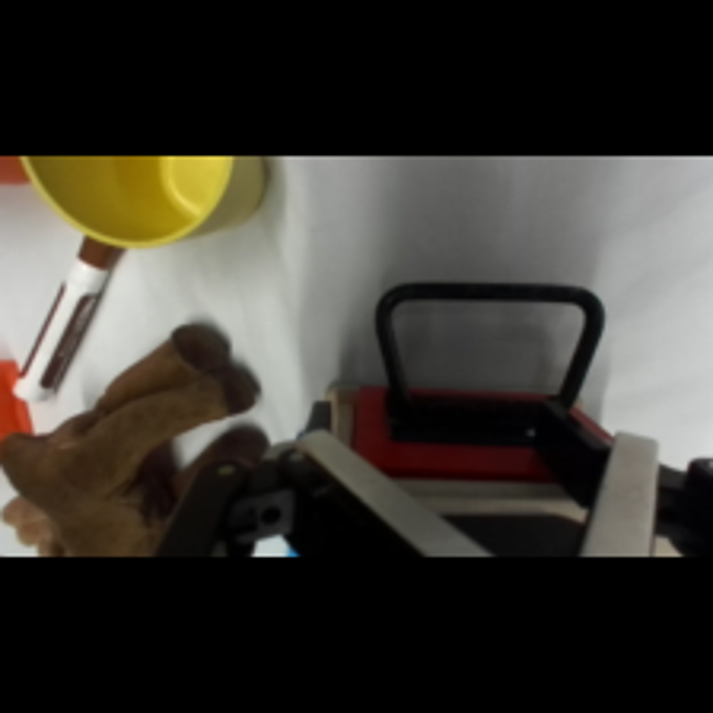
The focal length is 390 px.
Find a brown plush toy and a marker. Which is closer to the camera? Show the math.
Brown plush toy: pixel (128, 453), depth ≈ 20.0 cm
Marker: pixel (71, 319), depth ≈ 22.9 cm
Compare the depths: 20.0 < 22.9
Answer: brown plush toy
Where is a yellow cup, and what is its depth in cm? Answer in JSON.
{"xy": [144, 195], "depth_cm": 20.0}
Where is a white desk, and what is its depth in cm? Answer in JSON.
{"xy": [479, 224], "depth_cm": 21.0}
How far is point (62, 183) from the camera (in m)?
0.161
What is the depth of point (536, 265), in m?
0.214
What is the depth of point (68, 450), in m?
0.194
